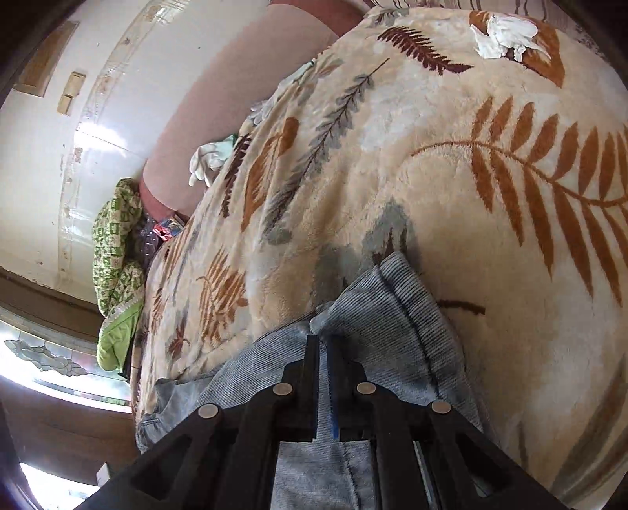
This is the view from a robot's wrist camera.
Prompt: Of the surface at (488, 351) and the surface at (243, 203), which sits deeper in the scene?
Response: surface at (243, 203)

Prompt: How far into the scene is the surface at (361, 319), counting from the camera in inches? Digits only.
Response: 4.4

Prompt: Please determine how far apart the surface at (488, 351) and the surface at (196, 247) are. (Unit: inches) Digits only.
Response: 18.7

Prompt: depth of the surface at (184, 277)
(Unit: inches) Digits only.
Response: 17.0

